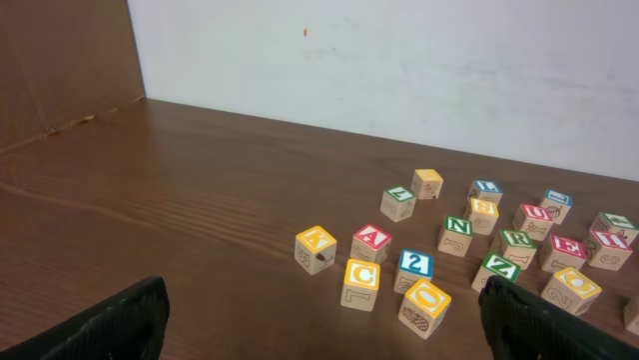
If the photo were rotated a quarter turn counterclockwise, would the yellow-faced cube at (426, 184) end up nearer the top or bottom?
top

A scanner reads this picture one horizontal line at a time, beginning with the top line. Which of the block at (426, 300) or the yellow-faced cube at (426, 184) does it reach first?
the yellow-faced cube

